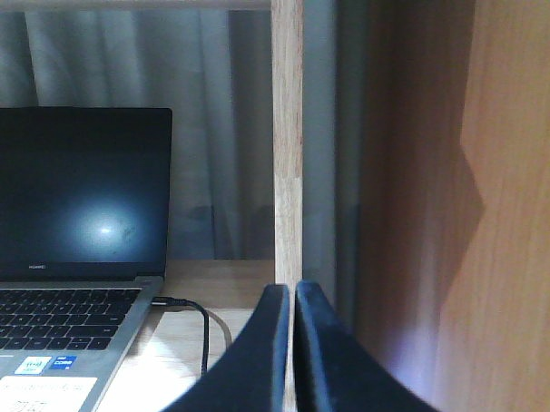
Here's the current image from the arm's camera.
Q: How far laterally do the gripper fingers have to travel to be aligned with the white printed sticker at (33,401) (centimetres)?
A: Roughly 19.9 centimetres to the left.
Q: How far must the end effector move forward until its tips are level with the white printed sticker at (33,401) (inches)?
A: 6.7 inches along the approach axis.
